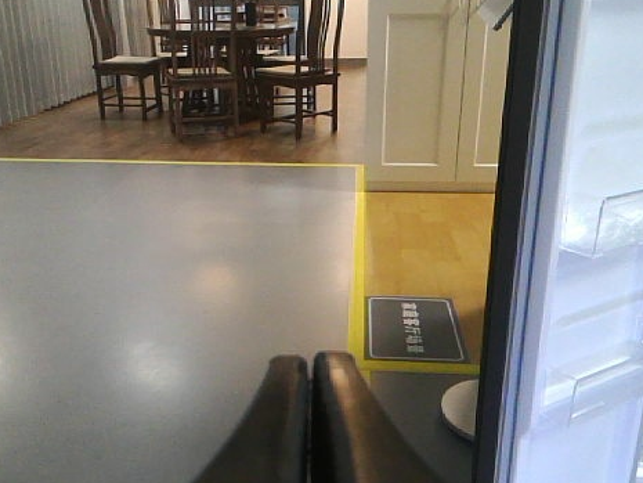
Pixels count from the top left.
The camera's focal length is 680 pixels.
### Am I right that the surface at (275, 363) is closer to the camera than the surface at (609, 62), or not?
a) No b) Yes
b

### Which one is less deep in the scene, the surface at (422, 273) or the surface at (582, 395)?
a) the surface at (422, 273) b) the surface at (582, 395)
b

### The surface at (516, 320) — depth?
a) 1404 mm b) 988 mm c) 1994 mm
b

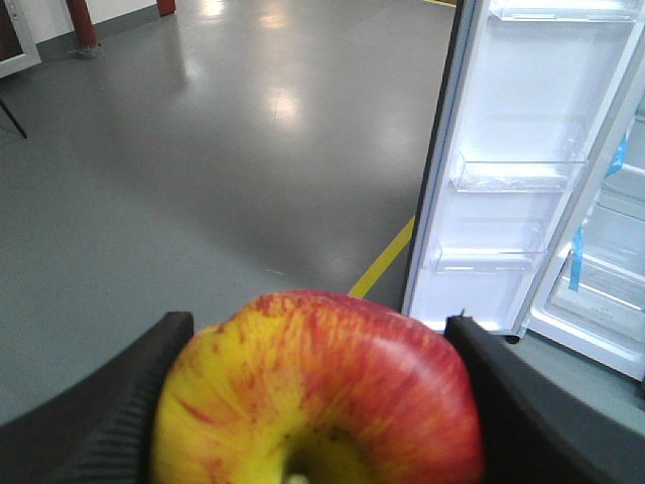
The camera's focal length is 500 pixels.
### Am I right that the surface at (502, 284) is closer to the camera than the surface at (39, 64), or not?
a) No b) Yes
b

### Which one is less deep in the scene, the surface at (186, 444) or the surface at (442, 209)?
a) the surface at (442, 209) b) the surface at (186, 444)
b

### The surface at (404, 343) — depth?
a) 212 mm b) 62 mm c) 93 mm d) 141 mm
c

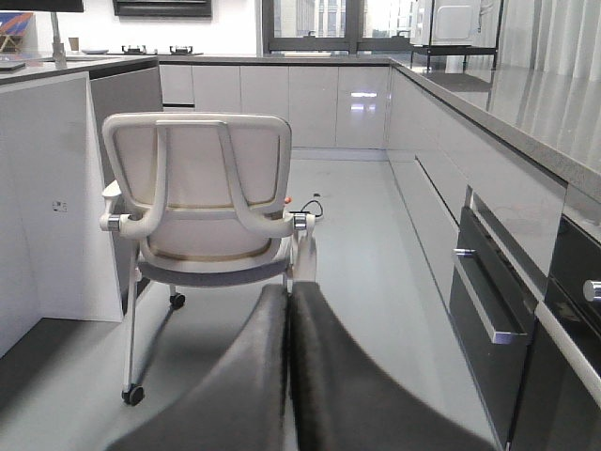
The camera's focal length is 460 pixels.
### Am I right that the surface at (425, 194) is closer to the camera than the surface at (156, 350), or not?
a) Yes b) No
b

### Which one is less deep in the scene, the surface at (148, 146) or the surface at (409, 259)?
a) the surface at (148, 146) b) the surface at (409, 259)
a

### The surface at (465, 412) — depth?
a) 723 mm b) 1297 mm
b

